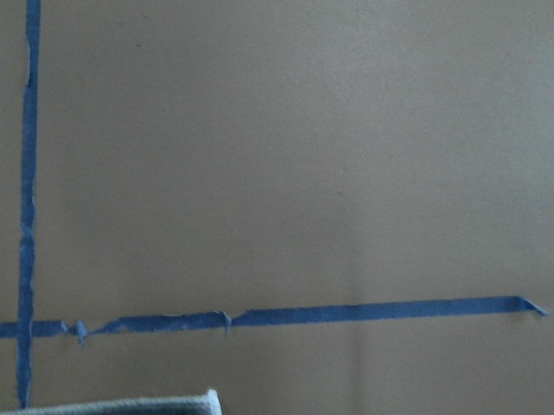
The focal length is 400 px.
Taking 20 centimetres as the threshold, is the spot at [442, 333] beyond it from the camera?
yes

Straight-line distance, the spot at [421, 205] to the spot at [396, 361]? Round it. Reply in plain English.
Around 10 centimetres, point to point.

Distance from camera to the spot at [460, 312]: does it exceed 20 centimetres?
yes

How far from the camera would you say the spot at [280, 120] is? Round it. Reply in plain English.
Close to 27 centimetres.

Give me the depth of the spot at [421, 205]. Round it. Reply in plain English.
Roughly 26 centimetres from the viewpoint.

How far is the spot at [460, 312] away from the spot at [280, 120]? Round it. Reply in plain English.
Estimated: 17 centimetres.

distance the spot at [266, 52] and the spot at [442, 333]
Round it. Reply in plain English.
That's roughly 22 centimetres.

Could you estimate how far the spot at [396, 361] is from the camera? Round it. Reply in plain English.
Looks like 25 centimetres.

